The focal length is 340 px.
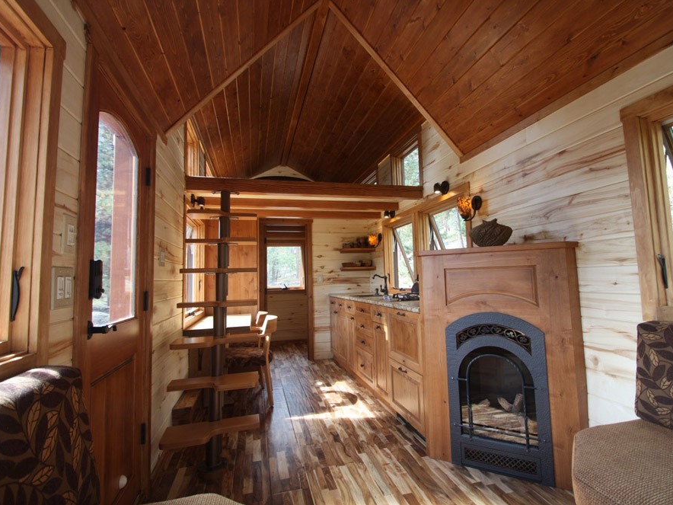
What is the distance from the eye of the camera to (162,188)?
2399 millimetres

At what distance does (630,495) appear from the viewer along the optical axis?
1.02 metres

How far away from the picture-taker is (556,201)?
2032 millimetres

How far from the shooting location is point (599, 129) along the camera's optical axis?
175cm

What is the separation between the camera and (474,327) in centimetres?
216

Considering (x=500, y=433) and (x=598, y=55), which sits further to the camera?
(x=500, y=433)

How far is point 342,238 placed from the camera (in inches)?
216

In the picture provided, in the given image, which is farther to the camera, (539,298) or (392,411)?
(392,411)

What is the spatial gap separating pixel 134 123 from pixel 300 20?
1375 millimetres

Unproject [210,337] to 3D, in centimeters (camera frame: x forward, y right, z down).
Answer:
(249, -91, 61)

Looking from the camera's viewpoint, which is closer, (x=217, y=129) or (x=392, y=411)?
(x=392, y=411)

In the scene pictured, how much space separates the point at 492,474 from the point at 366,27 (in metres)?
3.17

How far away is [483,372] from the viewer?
2.18 metres

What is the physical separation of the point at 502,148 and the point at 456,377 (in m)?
1.69

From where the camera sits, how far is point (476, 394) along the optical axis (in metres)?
2.18

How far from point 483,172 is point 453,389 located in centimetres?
169

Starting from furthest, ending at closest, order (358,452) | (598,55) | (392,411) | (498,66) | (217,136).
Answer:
(217,136)
(392,411)
(358,452)
(498,66)
(598,55)

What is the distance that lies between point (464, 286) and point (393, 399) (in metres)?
1.39

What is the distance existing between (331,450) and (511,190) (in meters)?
2.30

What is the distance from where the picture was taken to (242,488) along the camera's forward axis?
204 cm

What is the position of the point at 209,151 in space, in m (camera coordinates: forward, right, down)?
(4.62, -1.69, -1.36)

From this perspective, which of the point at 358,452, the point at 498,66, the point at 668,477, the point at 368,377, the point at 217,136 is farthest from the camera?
the point at 217,136

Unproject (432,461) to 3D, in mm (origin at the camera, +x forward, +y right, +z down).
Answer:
(2244, 650, 1410)
